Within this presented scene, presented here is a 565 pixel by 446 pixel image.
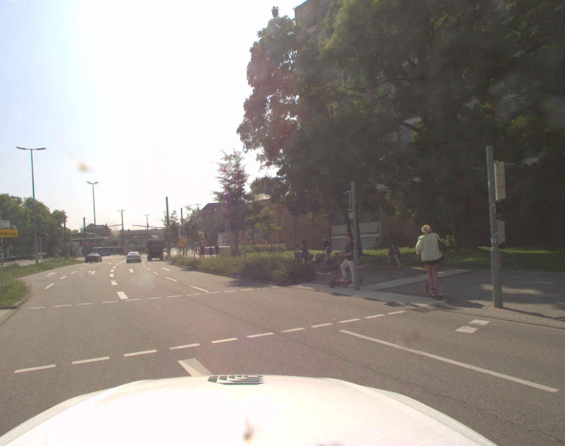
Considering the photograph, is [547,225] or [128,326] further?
[547,225]

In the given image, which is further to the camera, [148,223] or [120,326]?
[148,223]

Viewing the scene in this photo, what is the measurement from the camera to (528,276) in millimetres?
12006

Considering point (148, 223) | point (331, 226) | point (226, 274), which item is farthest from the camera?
point (148, 223)

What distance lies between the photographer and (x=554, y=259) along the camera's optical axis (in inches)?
528

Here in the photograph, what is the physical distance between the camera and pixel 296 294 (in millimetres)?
10980

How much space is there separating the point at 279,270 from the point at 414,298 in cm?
595

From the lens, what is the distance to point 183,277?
18651mm

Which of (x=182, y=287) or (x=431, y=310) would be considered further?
(x=182, y=287)

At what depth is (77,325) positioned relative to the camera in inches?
261

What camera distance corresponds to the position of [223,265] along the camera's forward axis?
65.3ft

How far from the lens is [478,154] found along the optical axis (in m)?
16.4

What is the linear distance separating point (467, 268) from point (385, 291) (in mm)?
5752

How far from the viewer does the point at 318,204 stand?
24009mm

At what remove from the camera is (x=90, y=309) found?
27.6 feet

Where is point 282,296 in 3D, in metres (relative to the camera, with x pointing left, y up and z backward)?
(0.06, -2.28, -10.60)

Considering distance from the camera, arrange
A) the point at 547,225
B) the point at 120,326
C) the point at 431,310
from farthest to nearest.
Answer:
the point at 547,225, the point at 431,310, the point at 120,326

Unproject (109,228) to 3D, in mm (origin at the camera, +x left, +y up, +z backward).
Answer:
(29170, -896, -53066)

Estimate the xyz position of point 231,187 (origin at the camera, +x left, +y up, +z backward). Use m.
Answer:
(2.90, 1.90, -18.53)

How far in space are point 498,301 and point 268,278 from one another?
8.49 meters

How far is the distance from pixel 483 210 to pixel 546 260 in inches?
660

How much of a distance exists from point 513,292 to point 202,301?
8275 mm

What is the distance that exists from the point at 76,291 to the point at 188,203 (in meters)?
16.7
